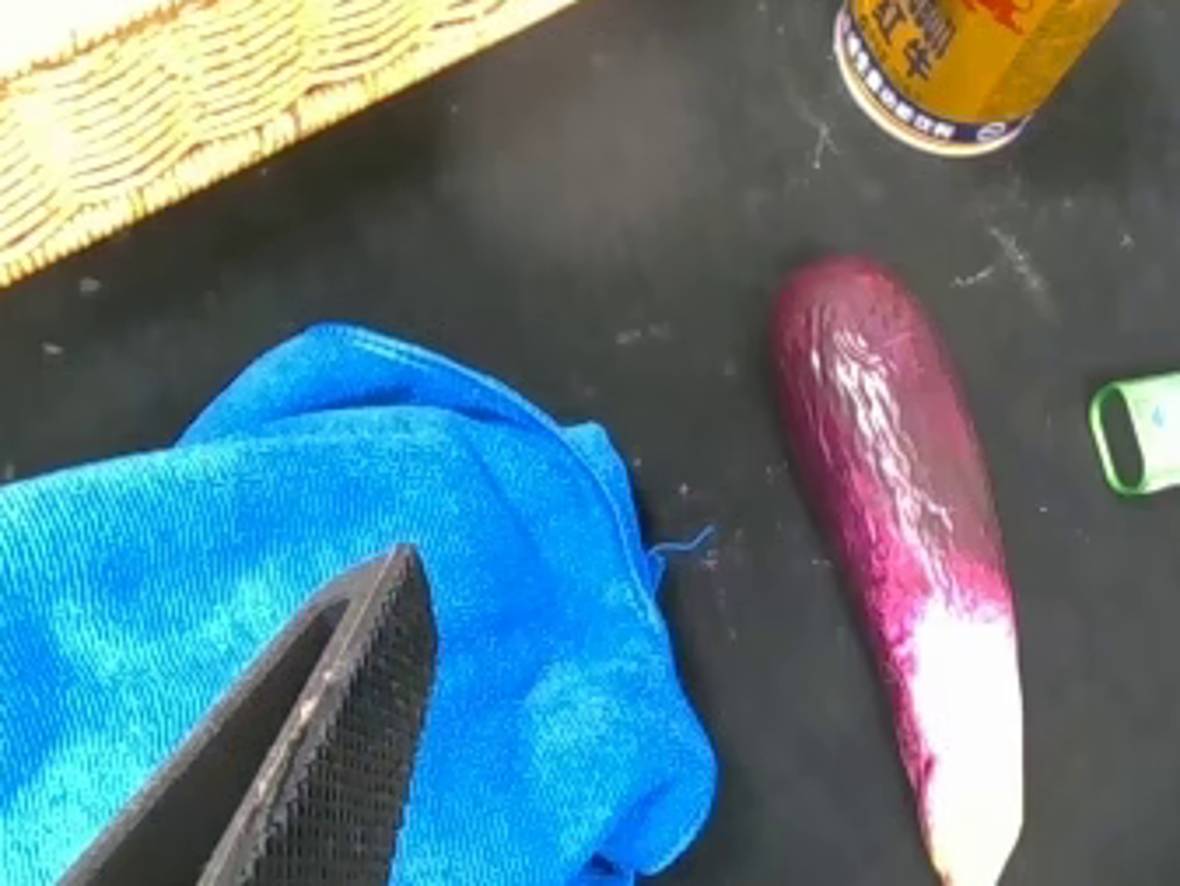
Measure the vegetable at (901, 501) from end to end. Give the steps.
True size ≈ 14.9 cm
Opposite edges: (821, 263), (1017, 839)
Apparent size = sqrt((1017 - 821)^2 + (839 - 263)^2) = 608 px
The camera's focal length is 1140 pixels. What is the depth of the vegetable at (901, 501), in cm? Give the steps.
Depth = focal length * true size / apparent size = 1140 * 14.9 / 608 = 27.9 cm
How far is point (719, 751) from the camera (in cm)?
27.6
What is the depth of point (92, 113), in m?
0.23
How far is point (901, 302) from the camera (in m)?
0.28
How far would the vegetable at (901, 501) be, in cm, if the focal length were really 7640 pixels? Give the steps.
Depth = focal length * true size / apparent size = 7640 * 14.9 / 608 = 187.2 cm
